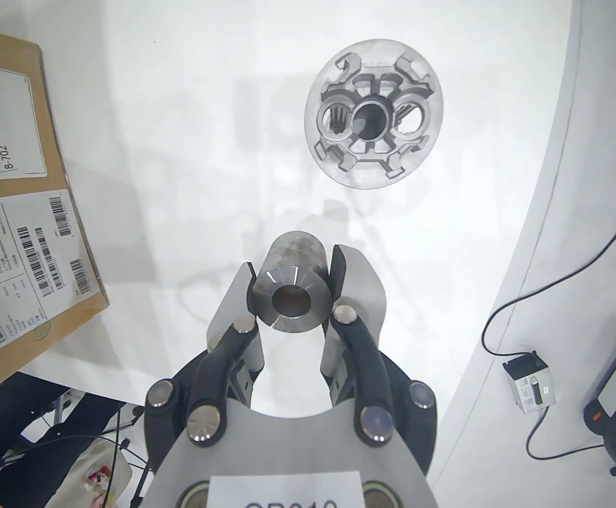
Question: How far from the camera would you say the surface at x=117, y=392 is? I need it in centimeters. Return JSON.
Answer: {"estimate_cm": 29.5}

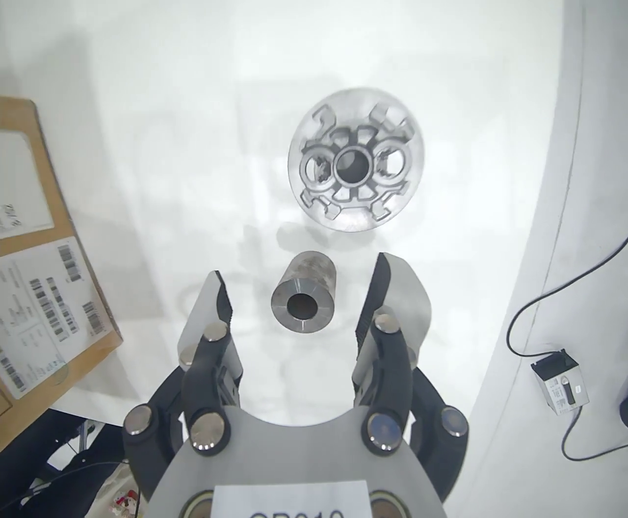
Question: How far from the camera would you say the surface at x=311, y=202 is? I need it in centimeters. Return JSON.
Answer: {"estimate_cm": 11.0}

